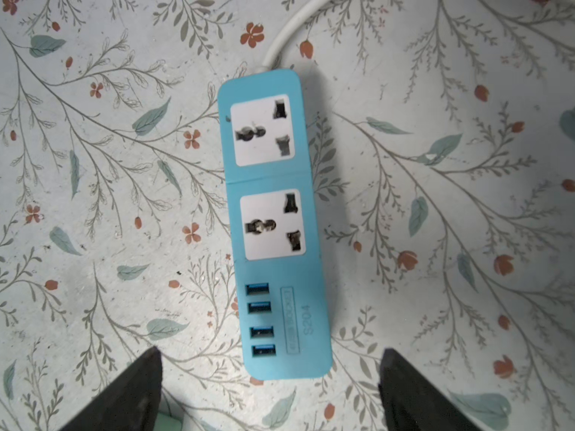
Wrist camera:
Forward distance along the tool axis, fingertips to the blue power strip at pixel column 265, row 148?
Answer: 8.1 centimetres.
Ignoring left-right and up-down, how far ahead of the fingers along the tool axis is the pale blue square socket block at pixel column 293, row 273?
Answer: 4.8 centimetres.
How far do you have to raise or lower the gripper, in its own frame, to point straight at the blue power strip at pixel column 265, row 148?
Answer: 5.7 centimetres up.
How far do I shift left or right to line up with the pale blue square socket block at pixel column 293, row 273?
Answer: 1.3 centimetres right.
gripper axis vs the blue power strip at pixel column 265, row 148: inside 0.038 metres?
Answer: No.
